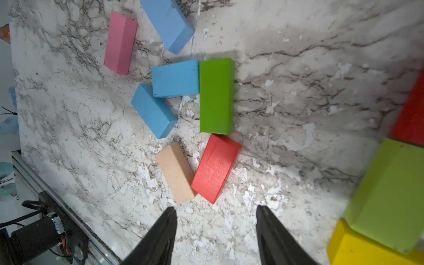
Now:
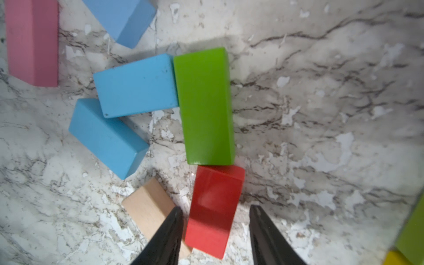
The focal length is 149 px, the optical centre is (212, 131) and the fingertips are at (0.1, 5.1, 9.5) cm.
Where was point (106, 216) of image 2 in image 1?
[141, 168]
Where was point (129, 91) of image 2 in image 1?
[170, 80]
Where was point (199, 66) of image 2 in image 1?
[213, 68]
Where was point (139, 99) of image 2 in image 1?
[175, 86]
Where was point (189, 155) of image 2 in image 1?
[201, 126]
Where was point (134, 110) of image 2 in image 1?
[171, 93]
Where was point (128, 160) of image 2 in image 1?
[163, 126]
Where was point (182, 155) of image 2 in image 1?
[198, 128]
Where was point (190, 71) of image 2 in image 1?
[209, 72]
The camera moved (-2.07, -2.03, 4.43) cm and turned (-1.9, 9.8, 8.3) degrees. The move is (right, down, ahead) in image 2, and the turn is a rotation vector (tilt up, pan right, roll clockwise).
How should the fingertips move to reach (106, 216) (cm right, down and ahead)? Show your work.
Same point in image 1: (141, 168)
Lens distortion: small
With the camera's turn undone = (141, 168) rotated by (1.9, -9.8, -8.3) degrees = (114, 179)
Shift in y = 179 - 216 = -37 px
Pixels from centre = 179 - 131 = 48 px
Depth = (focal length × move down - pixels from centre × move ahead) / shift = (149 × (-2.03) - 48 × 4.43) / (-37) = (-302.47 - 212.64) / (-37) = -515.11 / (-37) = 13.9 cm
Right of the camera ≈ -10.0 cm
Down from the camera ≈ 7.4 cm
Offset = (right, down, depth) - fingertips = (-10.0, 7.4, 13.9) - (0.1, 5.1, 9.5) = (-10.1, 2.3, 4.4) cm
Between the fingers? no
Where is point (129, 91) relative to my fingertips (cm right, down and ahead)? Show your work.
Same point in image 1: (170, 80)
Lens distortion: small, but non-square pixels can throw off triangulation
Depth ≈ 9.4 cm
Right of the camera = (x - centre x) × depth / focal length = (129 - 212) × 9.4 / 149 = -5.2 cm
Down from the camera = (y - centre y) × depth / focal length = (91 - 131) × 9.4 / 149 = -2.5 cm
Offset = (right, down, depth) - fingertips = (-5.2, -2.5, 9.4) - (0.1, 5.1, 9.5) = (-5.3, -7.6, -0.1) cm
Between the fingers? no
